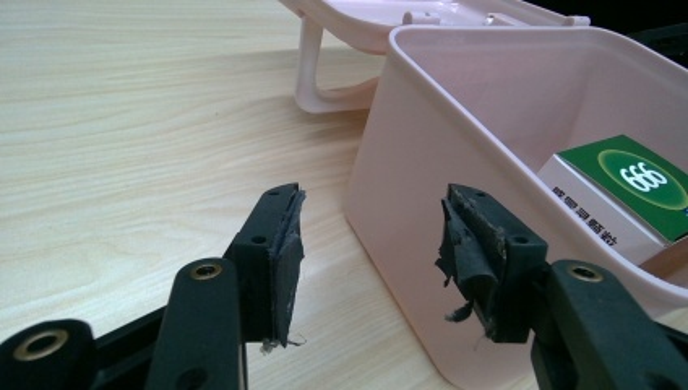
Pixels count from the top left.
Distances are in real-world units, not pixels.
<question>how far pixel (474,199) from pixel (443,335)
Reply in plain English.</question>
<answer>The 3D distance between pixel (474,199) and pixel (443,335) comes to 111 millimeters.</answer>
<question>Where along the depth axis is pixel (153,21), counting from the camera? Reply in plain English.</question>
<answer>From the lens, pixel (153,21) is about 377 millimeters away.</answer>
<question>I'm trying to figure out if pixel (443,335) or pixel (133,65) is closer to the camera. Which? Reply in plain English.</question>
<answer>In the comparison between pixel (443,335) and pixel (133,65), the closer to the camera is pixel (443,335).</answer>
